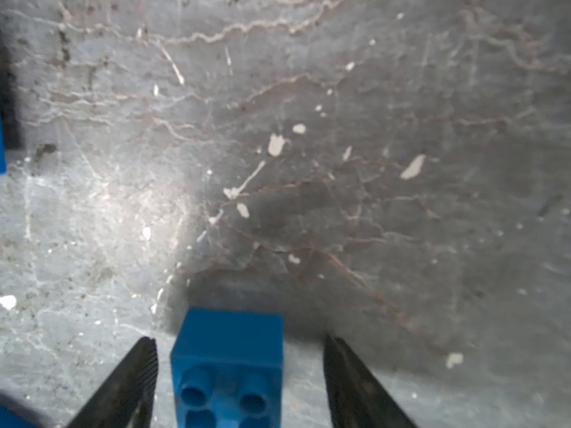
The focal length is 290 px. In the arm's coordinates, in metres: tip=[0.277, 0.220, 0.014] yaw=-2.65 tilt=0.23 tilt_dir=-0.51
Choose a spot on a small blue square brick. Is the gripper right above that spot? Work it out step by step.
Small blue square brick: at (225, 373)
Spot straight below the gripper: (247, 350)
Offset right in the picture: about -0.005 m
Offset up in the picture: about 0.004 m
Picture right, in the arm's axes = (cos(yaw), sin(yaw)) = (cos(-2.65), sin(-2.65)) = (-0.882, -0.472)
Picture up, in the arm's axes = (-sin(yaw), cos(yaw)) = (0.472, -0.882)
Move = offset right * picture right + offset up * picture up = -0.005 * (-0.882, -0.472) + 0.004 * (0.472, -0.882) = (0.006, -0.001) m
New position = tip + move = (0.277, 0.220) + (0.006, -0.001) = (0.283, 0.219) m
Length of the move = sqrt(0.006^2 + (-0.001)^2) = 0.006 m
Lined up (within 0.02 m)? 0.006 < 0.02, so yes
